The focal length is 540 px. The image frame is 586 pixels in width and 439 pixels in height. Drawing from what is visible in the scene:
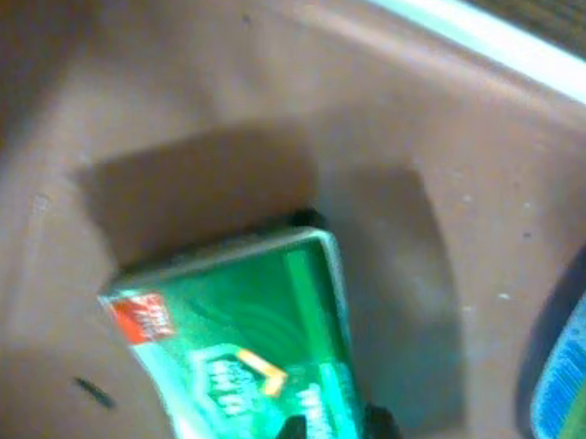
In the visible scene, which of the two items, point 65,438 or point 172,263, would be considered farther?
point 65,438

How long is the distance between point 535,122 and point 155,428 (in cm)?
14.2

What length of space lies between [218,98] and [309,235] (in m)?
0.043

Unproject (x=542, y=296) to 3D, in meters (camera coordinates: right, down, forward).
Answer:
(0.073, 0.022, 0.152)

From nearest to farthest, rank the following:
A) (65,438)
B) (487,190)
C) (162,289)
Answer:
1. (162,289)
2. (487,190)
3. (65,438)

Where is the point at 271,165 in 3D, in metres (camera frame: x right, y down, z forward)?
(-0.005, -0.014, 0.143)

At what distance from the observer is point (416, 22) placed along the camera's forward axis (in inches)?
5.26

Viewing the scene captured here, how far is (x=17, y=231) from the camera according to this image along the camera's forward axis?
0.148 m

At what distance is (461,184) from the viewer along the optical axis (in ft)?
0.473

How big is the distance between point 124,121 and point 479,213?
9.7 cm

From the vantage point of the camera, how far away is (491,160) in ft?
0.467

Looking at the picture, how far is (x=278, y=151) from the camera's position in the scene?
0.142 metres

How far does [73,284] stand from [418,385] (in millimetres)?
106

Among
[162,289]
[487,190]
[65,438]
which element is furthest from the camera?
[65,438]

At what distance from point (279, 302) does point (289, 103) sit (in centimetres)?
5.1

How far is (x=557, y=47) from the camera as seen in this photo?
135mm

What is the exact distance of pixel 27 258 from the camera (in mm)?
150

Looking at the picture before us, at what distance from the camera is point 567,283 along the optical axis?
0.151 meters

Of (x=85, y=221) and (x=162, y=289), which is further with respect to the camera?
(x=85, y=221)

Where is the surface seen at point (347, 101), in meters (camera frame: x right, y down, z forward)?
(0.014, -0.030, 0.138)

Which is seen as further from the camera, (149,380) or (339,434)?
(149,380)

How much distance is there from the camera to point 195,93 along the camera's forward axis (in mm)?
138

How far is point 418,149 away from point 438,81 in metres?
0.018
